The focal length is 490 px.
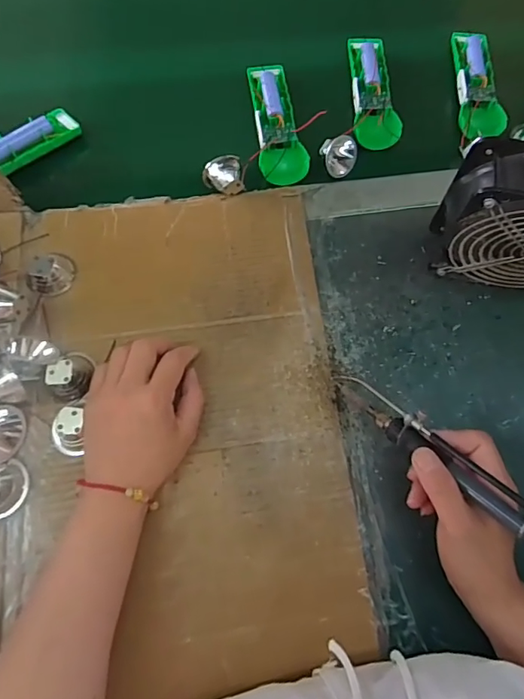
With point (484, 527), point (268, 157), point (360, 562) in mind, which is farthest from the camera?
point (268, 157)

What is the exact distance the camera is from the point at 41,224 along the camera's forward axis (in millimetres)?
460

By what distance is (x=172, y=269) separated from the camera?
0.47m

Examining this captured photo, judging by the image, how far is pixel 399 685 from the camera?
11.67 inches

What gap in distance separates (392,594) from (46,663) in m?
0.23

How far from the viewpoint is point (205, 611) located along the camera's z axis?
38.4 cm

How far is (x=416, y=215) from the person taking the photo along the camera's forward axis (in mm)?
461

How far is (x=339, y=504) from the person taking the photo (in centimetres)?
40.4

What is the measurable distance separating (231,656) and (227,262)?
1.000 feet

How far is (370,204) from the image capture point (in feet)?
1.56

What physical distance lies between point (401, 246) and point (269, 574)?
0.30m

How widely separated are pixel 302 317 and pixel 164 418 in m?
0.15

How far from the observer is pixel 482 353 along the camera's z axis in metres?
0.43

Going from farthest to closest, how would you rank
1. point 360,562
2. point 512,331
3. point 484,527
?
point 512,331
point 360,562
point 484,527

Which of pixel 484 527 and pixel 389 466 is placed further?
pixel 389 466

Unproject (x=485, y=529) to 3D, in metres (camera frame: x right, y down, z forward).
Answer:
(0.148, 0.116, 0.329)

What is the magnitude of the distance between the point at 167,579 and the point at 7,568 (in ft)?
0.37

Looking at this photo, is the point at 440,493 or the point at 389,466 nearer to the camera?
the point at 440,493

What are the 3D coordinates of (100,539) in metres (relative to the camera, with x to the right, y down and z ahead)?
(-0.105, 0.122, 0.359)

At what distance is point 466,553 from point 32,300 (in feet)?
1.28

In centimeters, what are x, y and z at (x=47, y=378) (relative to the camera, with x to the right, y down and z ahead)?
(-17.1, 1.9, 42.0)

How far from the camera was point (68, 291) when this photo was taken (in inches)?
17.91

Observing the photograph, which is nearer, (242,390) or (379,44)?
(242,390)
